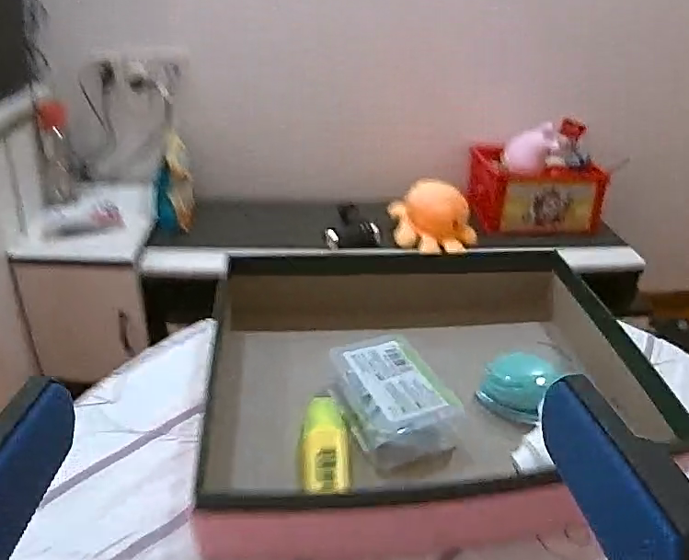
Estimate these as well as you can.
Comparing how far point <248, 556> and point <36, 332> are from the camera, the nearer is point <248, 556>.
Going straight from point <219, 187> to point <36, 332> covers 0.60 m.
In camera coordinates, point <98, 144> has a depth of 1.33 m.
